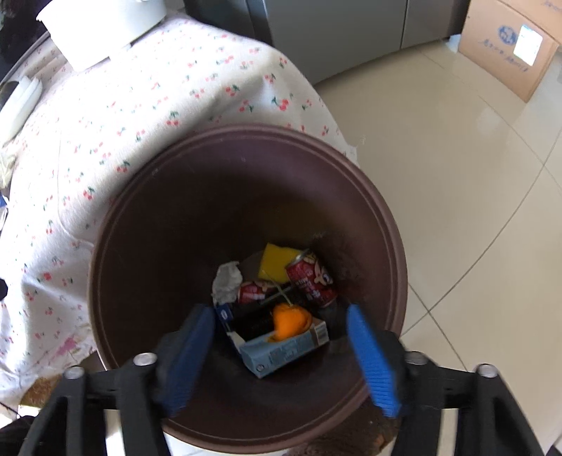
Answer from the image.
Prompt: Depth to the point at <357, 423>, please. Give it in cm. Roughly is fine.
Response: 28

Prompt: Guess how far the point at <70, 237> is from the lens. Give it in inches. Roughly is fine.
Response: 7

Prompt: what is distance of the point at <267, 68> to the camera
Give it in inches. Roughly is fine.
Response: 7

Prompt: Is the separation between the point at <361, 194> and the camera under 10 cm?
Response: no

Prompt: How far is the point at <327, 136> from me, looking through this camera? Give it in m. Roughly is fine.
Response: 0.29

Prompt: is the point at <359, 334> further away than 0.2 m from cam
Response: no

